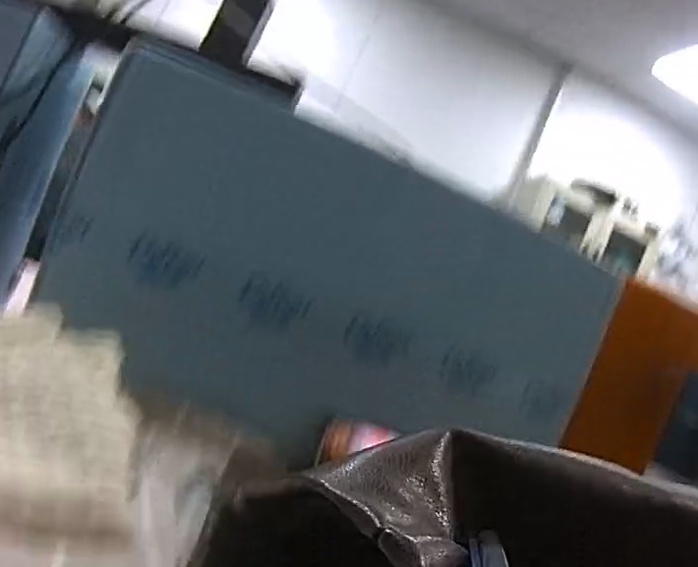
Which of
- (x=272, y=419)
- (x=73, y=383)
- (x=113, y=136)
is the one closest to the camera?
(x=73, y=383)

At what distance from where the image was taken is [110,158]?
1.556 ft

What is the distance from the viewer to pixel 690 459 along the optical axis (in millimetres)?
613

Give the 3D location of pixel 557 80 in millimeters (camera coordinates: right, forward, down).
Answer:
(1105, 3811, -1134)

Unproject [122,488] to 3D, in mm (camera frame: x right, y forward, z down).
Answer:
(-115, 343, 98)

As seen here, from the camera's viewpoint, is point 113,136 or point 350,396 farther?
point 350,396

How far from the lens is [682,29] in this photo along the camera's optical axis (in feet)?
9.421

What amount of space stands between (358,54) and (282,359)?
3415 millimetres

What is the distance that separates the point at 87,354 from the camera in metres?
0.417

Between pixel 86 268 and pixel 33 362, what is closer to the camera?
pixel 33 362

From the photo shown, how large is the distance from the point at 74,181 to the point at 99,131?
0.037 metres

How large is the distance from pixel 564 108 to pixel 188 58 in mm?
3614

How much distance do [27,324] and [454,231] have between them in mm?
318

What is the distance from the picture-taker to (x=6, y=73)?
0.461m

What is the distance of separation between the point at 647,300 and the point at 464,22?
3445mm

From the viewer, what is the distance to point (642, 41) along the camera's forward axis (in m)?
3.149

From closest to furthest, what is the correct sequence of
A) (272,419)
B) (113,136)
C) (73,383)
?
(73,383)
(113,136)
(272,419)

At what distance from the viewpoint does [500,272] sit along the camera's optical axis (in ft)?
1.903

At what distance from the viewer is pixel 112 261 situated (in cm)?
48.3

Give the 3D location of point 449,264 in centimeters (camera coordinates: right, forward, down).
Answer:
(7.7, 56.5, -1.5)

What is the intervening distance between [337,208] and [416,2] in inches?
139.46

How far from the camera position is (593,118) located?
379.7 cm

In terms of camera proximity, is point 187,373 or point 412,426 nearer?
point 187,373
